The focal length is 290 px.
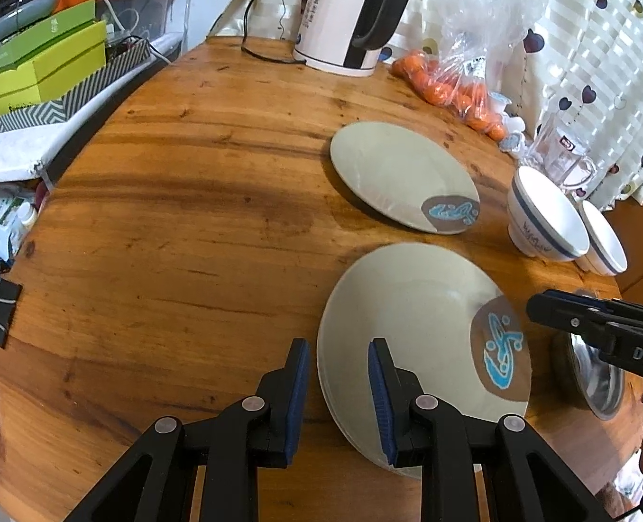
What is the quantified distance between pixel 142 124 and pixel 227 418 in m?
0.299

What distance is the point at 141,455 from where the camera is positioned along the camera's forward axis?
2.00 inches

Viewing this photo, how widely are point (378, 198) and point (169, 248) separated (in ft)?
0.517

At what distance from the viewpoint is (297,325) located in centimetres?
16.7

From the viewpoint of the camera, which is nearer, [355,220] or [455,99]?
[355,220]

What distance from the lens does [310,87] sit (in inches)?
13.43

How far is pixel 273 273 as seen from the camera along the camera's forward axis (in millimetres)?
182

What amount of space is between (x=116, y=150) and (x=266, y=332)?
0.226 metres

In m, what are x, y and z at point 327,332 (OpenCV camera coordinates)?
(0.003, 0.036, 0.147)

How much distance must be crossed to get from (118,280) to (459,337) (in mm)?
223

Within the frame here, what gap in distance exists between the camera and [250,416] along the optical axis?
71mm

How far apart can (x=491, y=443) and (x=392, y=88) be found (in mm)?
493

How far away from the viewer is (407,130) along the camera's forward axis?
0.288 metres

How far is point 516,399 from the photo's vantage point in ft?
0.467

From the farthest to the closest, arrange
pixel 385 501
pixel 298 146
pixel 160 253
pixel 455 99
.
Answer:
1. pixel 455 99
2. pixel 298 146
3. pixel 160 253
4. pixel 385 501

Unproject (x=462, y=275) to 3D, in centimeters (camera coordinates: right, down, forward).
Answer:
(9.8, 1.0, 18.7)

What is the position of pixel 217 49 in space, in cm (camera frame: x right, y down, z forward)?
(-18.6, -37.3, 38.9)

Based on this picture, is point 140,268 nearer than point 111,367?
No

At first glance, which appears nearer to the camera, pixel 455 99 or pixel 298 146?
pixel 298 146

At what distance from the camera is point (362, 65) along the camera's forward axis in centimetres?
38.6

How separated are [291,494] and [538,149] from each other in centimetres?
52.6

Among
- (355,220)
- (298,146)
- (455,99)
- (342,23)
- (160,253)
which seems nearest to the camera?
(160,253)

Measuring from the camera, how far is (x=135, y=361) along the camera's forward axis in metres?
0.132
